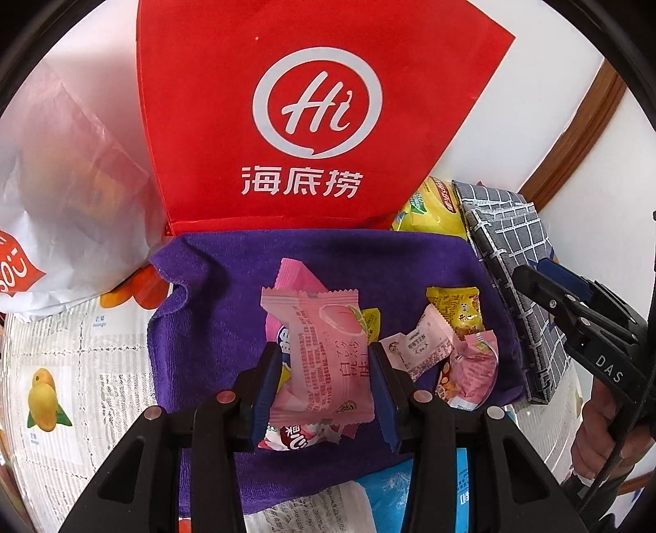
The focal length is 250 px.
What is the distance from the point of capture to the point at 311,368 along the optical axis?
0.104 m

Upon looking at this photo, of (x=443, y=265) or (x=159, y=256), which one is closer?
(x=159, y=256)

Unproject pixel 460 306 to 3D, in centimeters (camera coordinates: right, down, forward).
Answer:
(13.0, 2.1, 21.2)

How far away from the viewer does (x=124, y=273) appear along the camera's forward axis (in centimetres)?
18.1

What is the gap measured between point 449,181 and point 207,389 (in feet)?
1.474

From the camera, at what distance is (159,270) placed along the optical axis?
0.167m

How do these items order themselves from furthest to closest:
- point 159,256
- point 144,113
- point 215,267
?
1. point 215,267
2. point 159,256
3. point 144,113

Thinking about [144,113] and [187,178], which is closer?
[144,113]

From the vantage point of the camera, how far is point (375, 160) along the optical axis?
17.5 cm

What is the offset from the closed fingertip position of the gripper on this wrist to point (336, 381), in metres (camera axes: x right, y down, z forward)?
(0.006, 0.007, -0.028)

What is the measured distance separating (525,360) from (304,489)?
0.982 ft

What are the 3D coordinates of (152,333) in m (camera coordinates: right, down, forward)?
(-0.123, 0.036, 0.149)

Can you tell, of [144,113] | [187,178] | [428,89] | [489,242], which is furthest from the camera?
[489,242]

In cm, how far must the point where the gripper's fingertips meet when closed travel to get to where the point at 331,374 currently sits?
2.8

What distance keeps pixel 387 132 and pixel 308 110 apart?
6.0 cm

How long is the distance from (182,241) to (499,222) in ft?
1.420

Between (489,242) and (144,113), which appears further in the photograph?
(489,242)

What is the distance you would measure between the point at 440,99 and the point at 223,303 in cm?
23.7

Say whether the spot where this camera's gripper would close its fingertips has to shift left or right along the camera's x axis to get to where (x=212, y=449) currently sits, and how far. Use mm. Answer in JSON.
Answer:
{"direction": "left", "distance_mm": 29}

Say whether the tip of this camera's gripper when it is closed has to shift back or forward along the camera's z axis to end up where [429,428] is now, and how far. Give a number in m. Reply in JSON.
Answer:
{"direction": "back", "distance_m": 0.071}

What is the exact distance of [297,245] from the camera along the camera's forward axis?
23.1cm

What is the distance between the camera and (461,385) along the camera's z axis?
0.181m

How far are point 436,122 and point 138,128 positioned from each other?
264mm

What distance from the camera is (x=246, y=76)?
99mm

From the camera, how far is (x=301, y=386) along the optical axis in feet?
0.332

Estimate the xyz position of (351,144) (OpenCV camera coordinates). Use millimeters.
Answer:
(20, -100, 159)

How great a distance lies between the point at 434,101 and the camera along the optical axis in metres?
0.129
